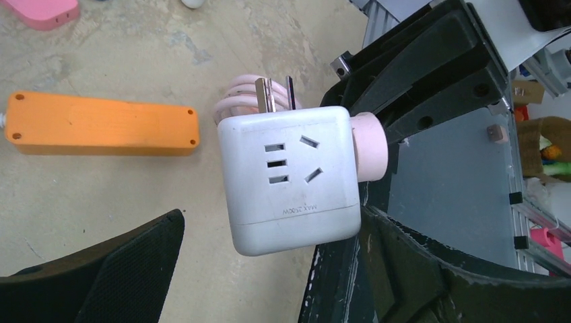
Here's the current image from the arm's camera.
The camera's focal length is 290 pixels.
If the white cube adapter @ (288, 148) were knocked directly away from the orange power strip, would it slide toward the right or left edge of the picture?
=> right
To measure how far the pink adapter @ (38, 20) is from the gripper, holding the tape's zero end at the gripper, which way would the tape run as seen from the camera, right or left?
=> left
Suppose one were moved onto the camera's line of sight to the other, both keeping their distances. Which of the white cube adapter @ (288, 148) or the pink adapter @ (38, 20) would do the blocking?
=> the white cube adapter
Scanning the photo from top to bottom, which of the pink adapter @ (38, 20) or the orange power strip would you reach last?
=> the orange power strip
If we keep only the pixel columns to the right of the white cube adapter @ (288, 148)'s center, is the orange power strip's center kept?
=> no
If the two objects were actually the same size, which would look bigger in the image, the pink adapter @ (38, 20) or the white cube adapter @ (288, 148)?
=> the white cube adapter
